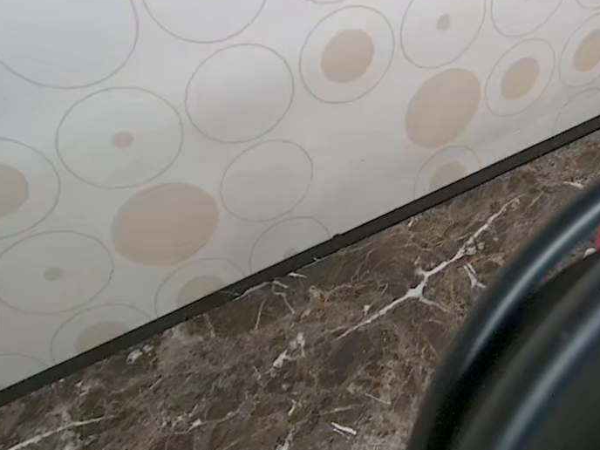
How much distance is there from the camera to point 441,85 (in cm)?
65.4

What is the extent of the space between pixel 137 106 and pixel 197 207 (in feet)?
0.432

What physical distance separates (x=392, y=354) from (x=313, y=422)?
0.100m

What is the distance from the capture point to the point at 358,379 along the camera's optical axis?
602 millimetres

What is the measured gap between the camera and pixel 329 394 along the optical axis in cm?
59.9

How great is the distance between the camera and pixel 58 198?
58.5 cm

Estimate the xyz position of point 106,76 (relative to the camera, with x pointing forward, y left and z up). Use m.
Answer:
(0.523, 0.152, 0.116)

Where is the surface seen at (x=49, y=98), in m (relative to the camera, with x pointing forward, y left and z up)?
(0.520, 0.194, 0.097)

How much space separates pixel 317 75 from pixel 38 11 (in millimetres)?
239

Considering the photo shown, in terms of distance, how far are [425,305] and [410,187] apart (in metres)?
0.171

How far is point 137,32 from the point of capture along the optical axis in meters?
0.505

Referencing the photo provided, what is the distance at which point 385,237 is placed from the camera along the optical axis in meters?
0.702

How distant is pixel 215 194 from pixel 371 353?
22.7 centimetres

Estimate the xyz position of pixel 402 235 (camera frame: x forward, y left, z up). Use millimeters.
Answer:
(699, -129, -12)

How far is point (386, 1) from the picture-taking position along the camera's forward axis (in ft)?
1.832

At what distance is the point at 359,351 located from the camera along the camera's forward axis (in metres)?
0.619

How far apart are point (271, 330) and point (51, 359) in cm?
24.2

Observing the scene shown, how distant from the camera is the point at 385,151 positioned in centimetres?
69.3
